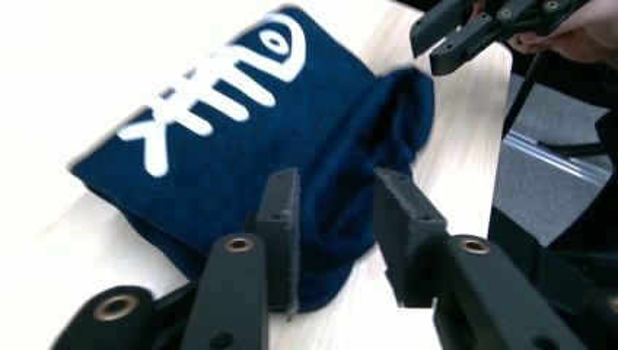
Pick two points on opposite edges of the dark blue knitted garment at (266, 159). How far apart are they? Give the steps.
True span ≈ 18.6 cm
Opposite edges: (174, 263), (356, 60)
Span in the image = √((356 - 174)² + (263 - 60)²) = 273 px
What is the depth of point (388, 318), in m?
0.19
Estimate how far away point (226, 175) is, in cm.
16.9
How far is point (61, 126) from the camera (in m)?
0.23
